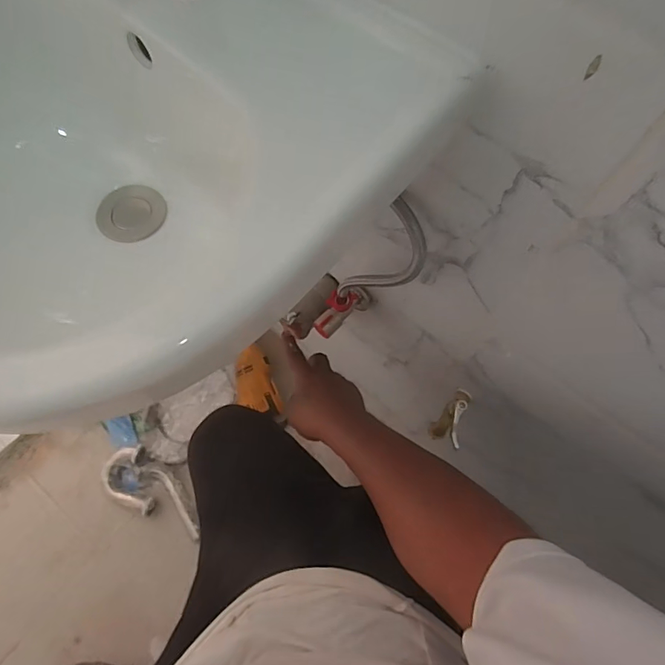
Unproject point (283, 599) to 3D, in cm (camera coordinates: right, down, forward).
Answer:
(-4.5, 24.3, 41.6)

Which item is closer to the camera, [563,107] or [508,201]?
[563,107]

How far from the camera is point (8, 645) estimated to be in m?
0.87

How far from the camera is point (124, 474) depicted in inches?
38.62

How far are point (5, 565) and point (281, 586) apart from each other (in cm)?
83.4

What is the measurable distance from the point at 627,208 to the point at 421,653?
0.37 m

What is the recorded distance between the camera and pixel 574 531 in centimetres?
67.2

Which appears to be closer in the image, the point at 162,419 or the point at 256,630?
the point at 256,630

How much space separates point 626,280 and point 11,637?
1172mm

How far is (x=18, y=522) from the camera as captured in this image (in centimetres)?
96.3

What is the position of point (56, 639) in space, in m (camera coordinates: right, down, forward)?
(-0.535, 0.595, 0.884)

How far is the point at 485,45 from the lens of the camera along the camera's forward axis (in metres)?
0.26

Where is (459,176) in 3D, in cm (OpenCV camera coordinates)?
(9.8, -12.0, 35.0)

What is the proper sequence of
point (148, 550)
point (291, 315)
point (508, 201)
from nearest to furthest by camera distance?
point (508, 201) < point (291, 315) < point (148, 550)

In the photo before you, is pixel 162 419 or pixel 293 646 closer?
pixel 293 646

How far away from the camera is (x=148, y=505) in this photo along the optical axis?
940 mm

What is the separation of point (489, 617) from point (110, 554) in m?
0.90

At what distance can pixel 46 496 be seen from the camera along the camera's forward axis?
0.98 m

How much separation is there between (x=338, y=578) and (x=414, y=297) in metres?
0.31

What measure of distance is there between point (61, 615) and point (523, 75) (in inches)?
45.13

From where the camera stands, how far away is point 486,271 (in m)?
0.41

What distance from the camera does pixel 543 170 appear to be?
0.974ft

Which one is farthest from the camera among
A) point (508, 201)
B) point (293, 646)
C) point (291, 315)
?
point (291, 315)
